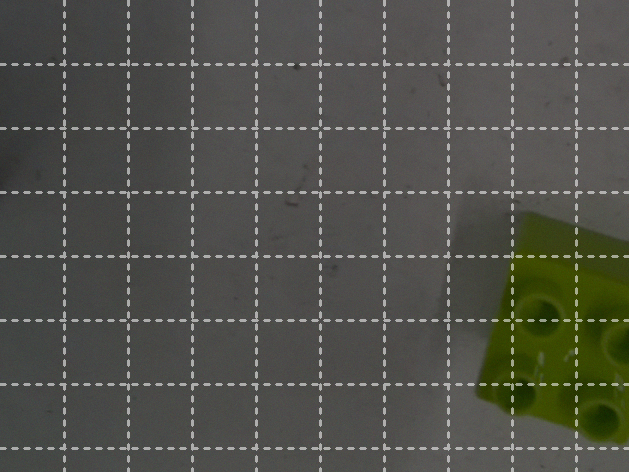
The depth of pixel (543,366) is 11 cm.
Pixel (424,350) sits 14 cm from the camera.
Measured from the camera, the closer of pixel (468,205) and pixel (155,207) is pixel (468,205).
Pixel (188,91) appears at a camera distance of 13 cm.
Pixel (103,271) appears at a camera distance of 16 cm.
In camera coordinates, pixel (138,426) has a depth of 18 cm.
